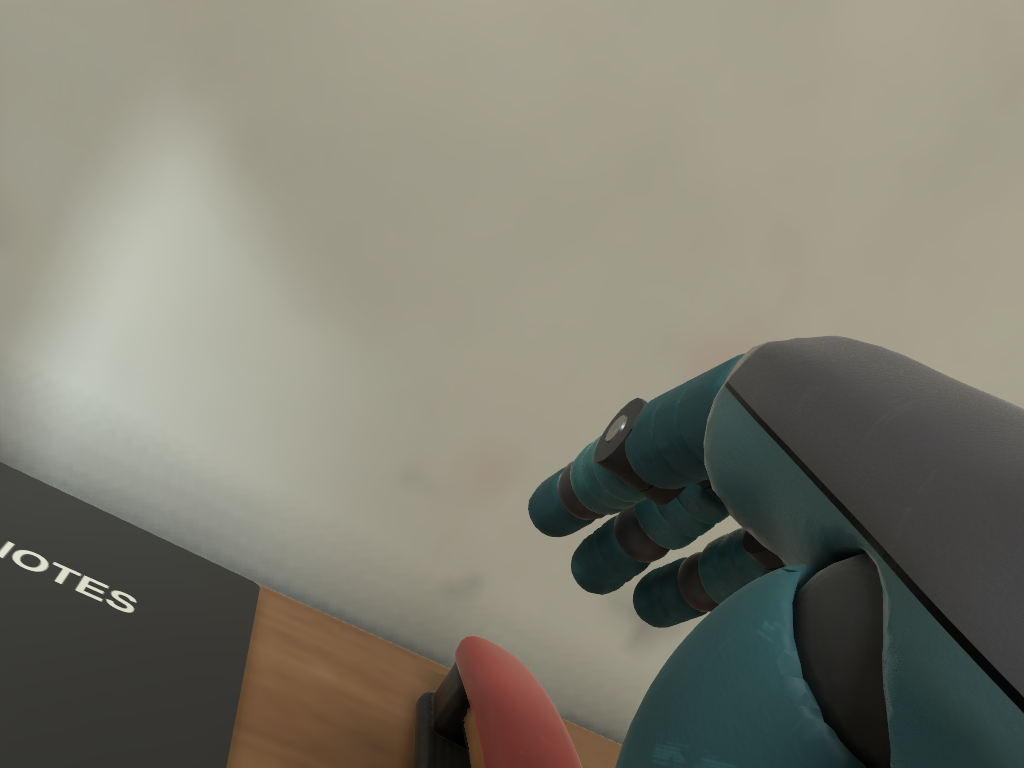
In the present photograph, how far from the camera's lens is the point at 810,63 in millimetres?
412

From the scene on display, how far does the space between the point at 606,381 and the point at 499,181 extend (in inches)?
4.41

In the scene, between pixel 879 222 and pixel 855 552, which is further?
pixel 879 222

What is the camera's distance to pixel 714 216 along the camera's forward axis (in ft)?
1.381

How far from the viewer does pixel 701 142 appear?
0.410 meters

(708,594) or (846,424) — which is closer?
(846,424)

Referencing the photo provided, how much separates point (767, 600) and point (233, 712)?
24.9 centimetres

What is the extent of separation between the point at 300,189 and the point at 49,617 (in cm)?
19.5

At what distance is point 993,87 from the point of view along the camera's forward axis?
43.8cm

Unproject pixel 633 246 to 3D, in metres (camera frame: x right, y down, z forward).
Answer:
(0.059, -0.066, 0.415)

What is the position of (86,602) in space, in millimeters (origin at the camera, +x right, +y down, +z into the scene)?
(-144, 74, 292)

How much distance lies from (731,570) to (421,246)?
0.249 meters

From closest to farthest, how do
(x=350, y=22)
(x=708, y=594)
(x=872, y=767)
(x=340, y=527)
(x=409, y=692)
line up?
(x=872, y=767) < (x=708, y=594) < (x=350, y=22) < (x=409, y=692) < (x=340, y=527)

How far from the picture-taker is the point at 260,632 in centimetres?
36.3

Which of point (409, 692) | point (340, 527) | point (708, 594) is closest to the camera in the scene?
point (708, 594)

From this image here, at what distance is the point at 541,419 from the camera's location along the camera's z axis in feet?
1.403

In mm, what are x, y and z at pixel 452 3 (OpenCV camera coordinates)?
(-25, -162, 367)

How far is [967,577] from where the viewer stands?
0.066 meters

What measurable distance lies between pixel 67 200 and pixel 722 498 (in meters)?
0.330

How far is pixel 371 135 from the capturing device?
374 mm

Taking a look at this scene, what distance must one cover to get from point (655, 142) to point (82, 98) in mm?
247

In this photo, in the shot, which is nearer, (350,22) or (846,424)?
(846,424)

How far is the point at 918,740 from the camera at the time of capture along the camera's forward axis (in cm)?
6.4
